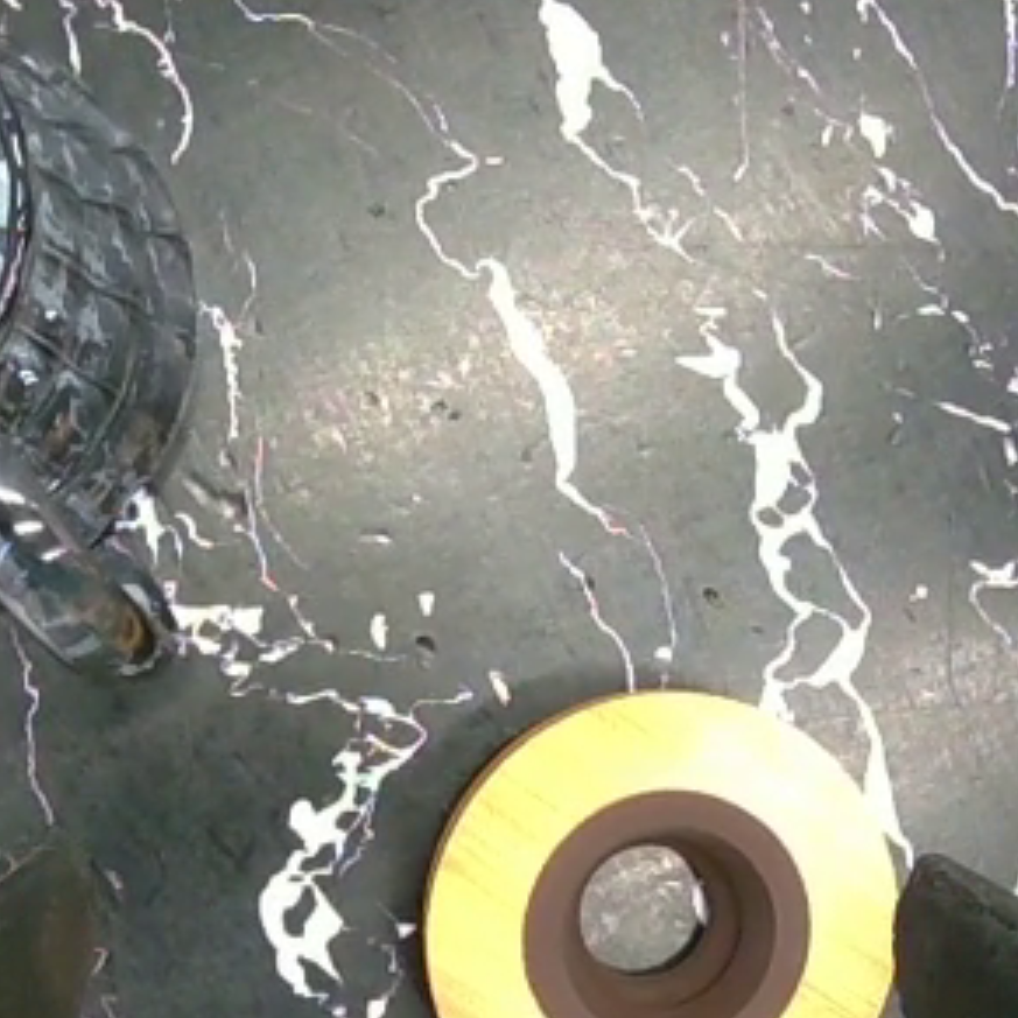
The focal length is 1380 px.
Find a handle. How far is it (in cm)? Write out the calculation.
Pixel: (89, 599)
Endpoints: (0, 601), (76, 525)
Apparent span = sqrt((76 - 0)**2 + (601 - 525)**2) = 107 px
Physical span ~ 1.6 cm
Distance from the camera = focal length * physical span / apparent span = 1380 * 1.6 / 107 = 20.6 cm
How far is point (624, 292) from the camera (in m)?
0.30
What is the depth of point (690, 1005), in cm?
29.3
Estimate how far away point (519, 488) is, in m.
0.30
